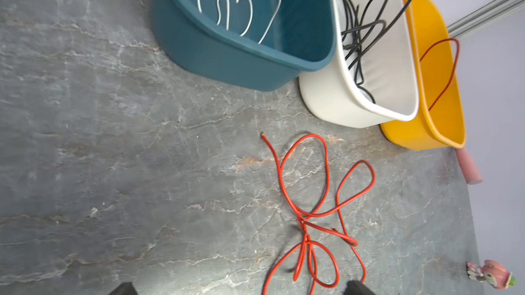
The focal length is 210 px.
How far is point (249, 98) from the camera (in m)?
0.22
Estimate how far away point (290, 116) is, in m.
0.24
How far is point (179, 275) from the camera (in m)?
0.16
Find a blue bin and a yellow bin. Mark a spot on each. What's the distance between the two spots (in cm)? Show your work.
Blue bin: at (210, 50), depth ≈ 14.9 cm
Yellow bin: at (428, 134), depth ≈ 29.7 cm
Gap in the image plane ≈ 29.2 cm
Depth gap = 29.7 − 14.9 = 14.8 cm
Distance = √(gap in the image plane² + depth gap²) = √(29.2² + 14.8²) = 32.7 cm
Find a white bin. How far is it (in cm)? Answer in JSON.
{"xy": [334, 99], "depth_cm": 21.9}
